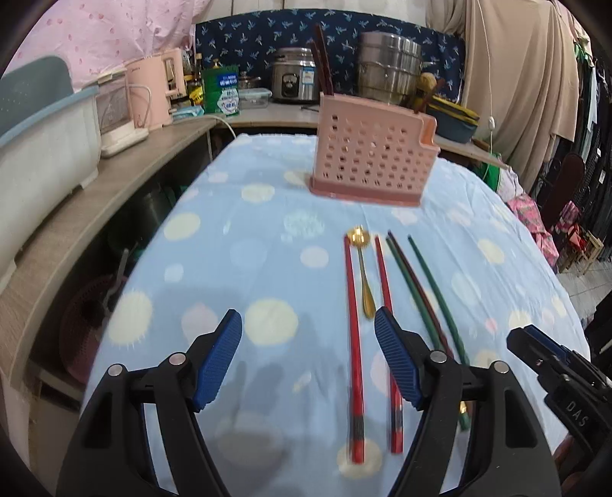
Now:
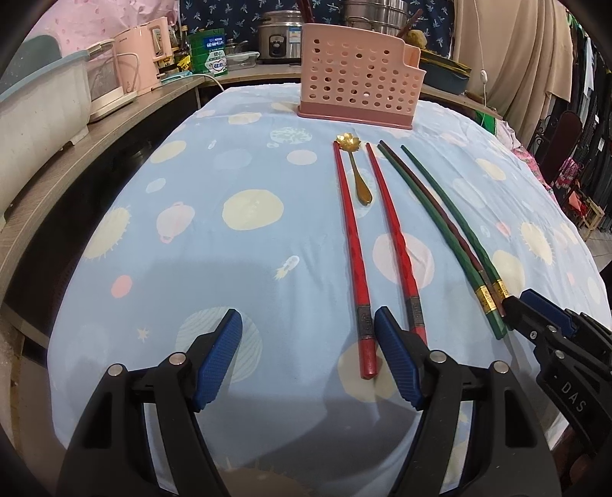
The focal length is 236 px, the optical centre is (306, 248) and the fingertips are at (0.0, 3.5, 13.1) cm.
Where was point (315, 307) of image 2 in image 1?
[323, 415]
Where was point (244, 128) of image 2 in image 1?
[257, 209]
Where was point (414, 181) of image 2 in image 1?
[415, 284]
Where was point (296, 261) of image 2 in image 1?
[309, 377]
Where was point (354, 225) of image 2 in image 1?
[358, 343]
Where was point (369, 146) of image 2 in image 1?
[378, 240]
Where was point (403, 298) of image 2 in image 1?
[390, 408]
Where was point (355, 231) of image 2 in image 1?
[358, 349]
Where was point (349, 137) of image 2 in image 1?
[360, 234]
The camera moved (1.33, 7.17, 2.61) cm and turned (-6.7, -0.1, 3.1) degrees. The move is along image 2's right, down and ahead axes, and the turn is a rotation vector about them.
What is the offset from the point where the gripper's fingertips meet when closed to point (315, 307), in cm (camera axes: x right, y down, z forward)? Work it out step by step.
In image 1: (323, 415)
Lens distortion: too large to triangulate
Depth: about 12.7 cm
Right of the camera = (x - centre x) * depth / focal length = (315 - 306) * 12.7 / 236 = 0.5 cm
Down from the camera = (y - centre y) * depth / focal length = (307 - 248) * 12.7 / 236 = 3.2 cm
From the fingertips = (right, down, depth) - fingertips = (0.5, 3.2, 12.7) - (0.0, 3.5, 13.1) = (0.5, -0.3, -0.4) cm
Between the fingers? yes
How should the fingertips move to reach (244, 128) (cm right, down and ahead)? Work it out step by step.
In image 1: (257, 209)
Lens distortion: too large to triangulate
Depth: about 27.1 cm
Right of the camera: about -8.1 cm
Down from the camera: about -15.5 cm
From the fingertips = (right, down, depth) - fingertips = (-8.1, -15.5, 27.1) - (0.0, 3.5, 13.1) = (-8.1, -19.0, 14.0) cm
Between the fingers? no
